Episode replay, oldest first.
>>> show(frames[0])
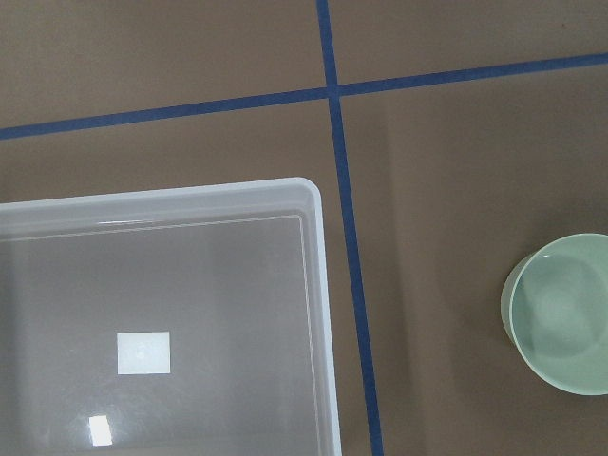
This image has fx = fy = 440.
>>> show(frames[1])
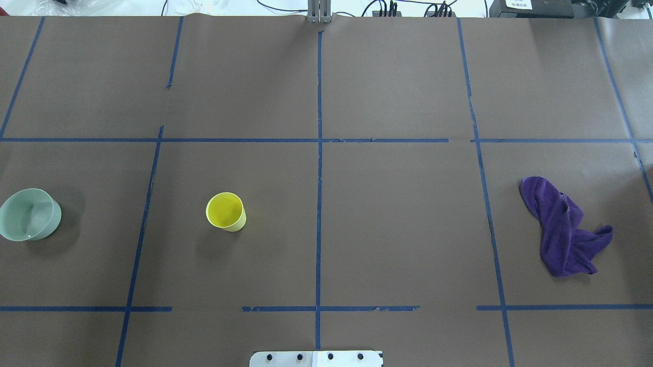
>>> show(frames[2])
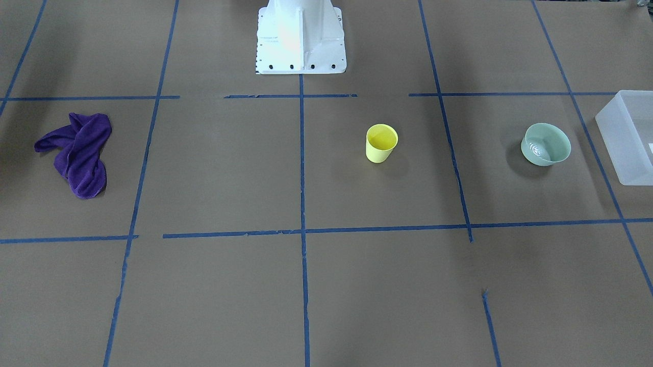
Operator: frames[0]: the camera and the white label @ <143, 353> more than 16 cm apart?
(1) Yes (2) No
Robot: 1
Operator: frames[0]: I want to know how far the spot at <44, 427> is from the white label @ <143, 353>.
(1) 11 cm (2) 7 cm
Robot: 1
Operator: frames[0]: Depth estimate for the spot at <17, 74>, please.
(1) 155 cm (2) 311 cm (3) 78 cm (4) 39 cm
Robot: 4
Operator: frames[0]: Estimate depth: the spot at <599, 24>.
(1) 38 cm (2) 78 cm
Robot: 1
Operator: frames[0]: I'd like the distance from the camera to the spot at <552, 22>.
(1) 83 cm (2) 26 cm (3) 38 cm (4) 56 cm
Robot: 3
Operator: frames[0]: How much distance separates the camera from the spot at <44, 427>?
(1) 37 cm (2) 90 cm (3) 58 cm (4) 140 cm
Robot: 1
